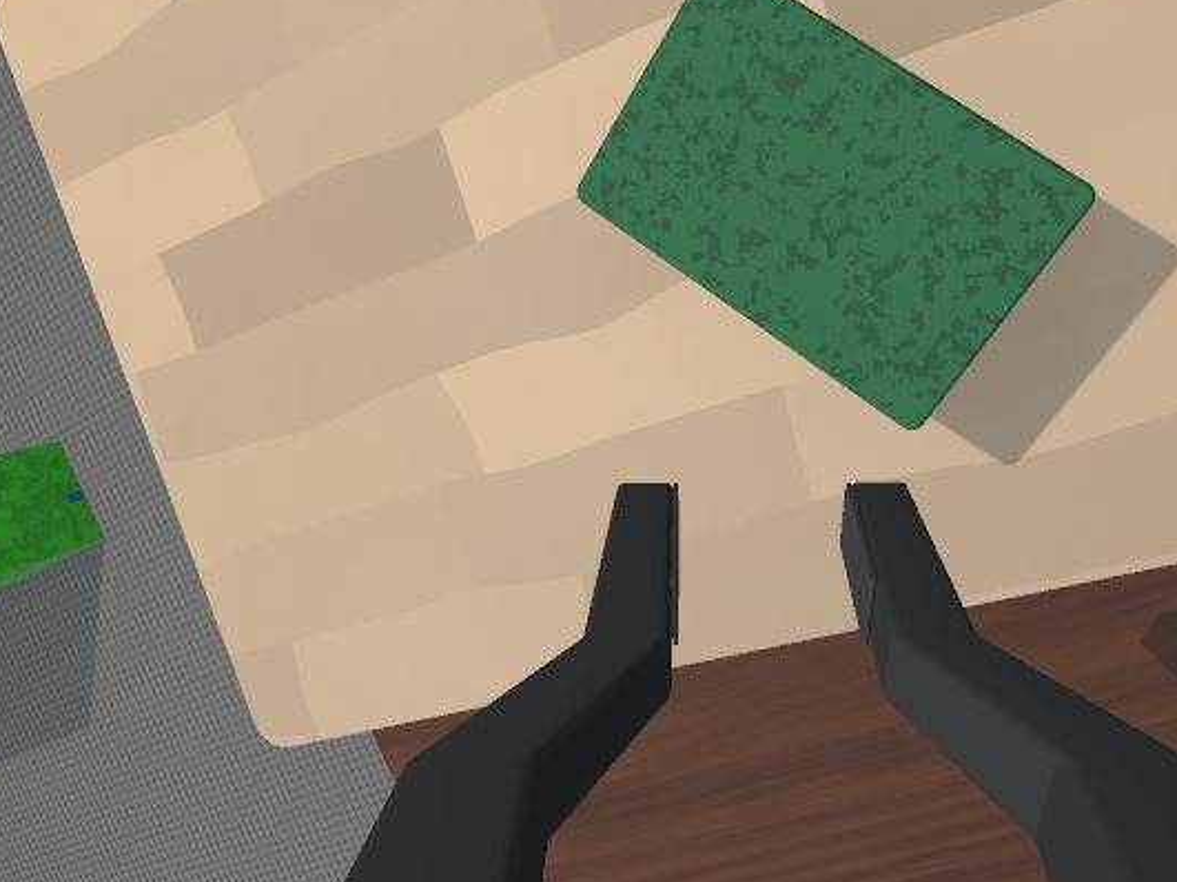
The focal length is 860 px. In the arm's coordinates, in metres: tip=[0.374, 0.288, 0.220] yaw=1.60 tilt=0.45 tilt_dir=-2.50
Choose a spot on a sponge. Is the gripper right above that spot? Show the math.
Sponge: at (830, 193)
Where the gripper would land: (844, 380)
Offset right in the image ≈ -0.001 m
Offset up in the image ≈ 0.049 m
Image right, in the arm's axes = (cos(yaw), sin(yaw)) = (cos(1.60), sin(1.60)) = (-0.029, 1.000)
Image up, in the arm's axes = (-sin(yaw), cos(yaw)) = (-1.000, -0.029)
Move = offset right × image right + offset up × image up = -0.001 × (-0.029, 1.000) + 0.049 × (-1.000, -0.029) = (-0.049, -0.002) m
Target = tip + move = (0.374, 0.288) + (-0.049, -0.002) = (0.325, 0.286) m
Length of the move = √((-0.049)² + (-0.002)²) = 0.049 m
Lined up (within 0.02 m)? 0.049 ≥ 0.02, so no
